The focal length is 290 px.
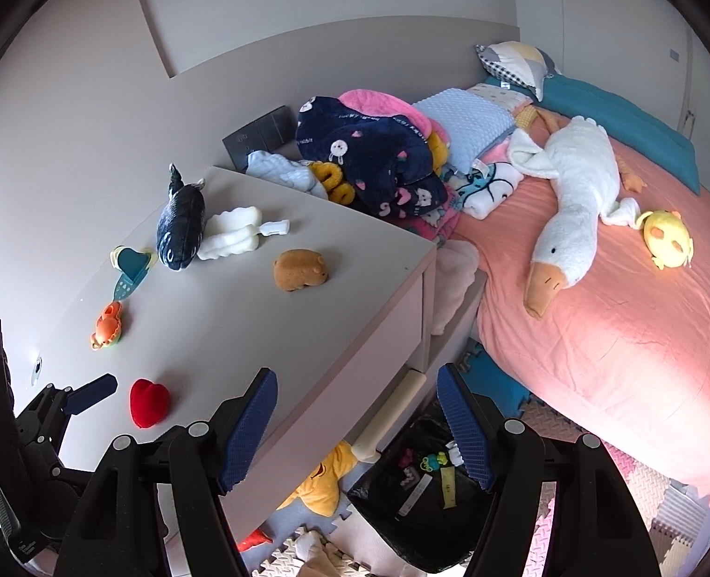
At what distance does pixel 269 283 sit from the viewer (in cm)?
26.4

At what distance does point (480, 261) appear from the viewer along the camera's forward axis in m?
0.601

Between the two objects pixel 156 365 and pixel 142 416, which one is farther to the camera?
pixel 156 365

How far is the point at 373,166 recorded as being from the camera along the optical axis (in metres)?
0.445

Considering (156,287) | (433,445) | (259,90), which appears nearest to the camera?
(156,287)

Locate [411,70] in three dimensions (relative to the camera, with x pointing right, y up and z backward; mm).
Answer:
(193, 762, -774)

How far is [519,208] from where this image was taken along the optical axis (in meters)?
0.632

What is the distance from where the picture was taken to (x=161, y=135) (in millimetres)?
387

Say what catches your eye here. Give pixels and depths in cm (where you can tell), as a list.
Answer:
- yellow plush (325, 484): 70.3 cm
- heart (149, 402): 18.8 cm
- black trash bag (428, 493): 65.1 cm
- pink bed (614, 321)
- goose plush (572, 218): 47.7 cm

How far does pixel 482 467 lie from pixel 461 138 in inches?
28.61

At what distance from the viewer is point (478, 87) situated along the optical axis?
1049 millimetres

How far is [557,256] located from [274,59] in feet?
2.360

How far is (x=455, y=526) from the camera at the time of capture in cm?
56.1

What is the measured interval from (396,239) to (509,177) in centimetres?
58.3

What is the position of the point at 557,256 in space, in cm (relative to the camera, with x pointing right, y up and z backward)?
(39.3, 6.5, -45.6)

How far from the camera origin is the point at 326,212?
31.0 centimetres

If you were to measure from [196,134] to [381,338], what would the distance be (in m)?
0.517

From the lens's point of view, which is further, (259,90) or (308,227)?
(259,90)
